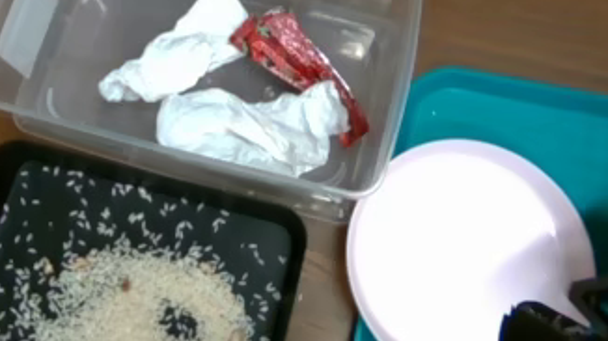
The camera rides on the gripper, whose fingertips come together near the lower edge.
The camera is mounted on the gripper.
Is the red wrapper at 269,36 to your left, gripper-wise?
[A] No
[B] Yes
[A] No
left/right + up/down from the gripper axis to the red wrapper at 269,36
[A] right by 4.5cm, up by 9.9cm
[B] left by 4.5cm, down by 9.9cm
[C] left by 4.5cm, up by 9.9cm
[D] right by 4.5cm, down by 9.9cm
[D] right by 4.5cm, down by 9.9cm
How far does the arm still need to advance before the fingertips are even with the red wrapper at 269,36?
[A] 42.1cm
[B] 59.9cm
[A] 42.1cm
